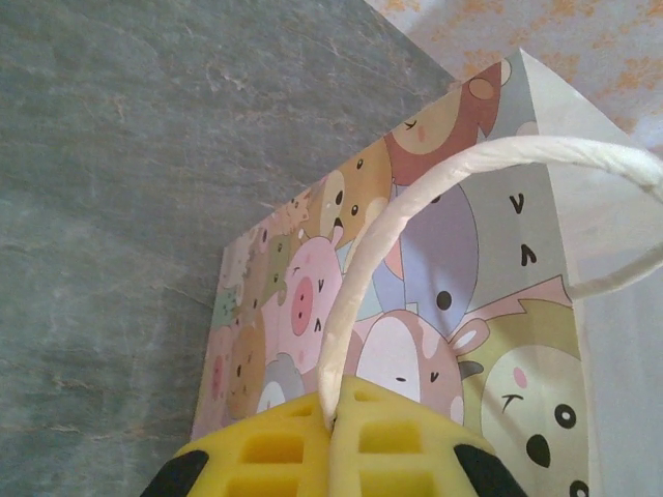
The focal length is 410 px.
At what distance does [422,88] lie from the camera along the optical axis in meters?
0.52

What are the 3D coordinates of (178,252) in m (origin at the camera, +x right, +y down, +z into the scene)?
(-0.115, 0.002, 0.317)

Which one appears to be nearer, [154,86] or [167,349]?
[167,349]

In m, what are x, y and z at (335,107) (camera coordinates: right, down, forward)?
(0.009, -0.152, 0.435)

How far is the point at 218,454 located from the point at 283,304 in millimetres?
134

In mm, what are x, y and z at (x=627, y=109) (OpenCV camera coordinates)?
(406, -189, 544)

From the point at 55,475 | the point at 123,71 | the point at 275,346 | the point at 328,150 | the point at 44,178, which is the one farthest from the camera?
the point at 328,150

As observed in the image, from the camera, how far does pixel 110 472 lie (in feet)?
0.86

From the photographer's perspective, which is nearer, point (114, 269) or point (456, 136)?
point (456, 136)

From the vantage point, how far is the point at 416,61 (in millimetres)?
528

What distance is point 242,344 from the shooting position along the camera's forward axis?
0.23 metres

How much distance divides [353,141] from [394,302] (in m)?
0.34

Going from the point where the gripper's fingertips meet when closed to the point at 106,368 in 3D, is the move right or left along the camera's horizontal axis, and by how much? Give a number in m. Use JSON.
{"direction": "left", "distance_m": 0.151}

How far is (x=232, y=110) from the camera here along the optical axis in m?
0.37

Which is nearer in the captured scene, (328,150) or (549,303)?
(549,303)

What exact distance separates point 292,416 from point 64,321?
257 mm

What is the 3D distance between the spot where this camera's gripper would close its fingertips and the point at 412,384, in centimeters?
3.9

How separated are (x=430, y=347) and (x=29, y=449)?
262mm

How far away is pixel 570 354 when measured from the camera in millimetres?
99

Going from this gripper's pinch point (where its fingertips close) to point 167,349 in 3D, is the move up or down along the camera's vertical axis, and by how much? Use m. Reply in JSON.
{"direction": "down", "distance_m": 0.039}

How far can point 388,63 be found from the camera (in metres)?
0.50

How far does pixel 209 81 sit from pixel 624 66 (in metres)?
0.49

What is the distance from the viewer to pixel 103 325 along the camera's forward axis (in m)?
0.28

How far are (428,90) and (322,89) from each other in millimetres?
171

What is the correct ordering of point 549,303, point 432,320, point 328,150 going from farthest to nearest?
point 328,150 → point 432,320 → point 549,303

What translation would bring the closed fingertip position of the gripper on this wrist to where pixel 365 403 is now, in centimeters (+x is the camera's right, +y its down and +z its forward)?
(0.6, -0.5, -1.4)

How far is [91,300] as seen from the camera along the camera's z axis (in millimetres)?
279
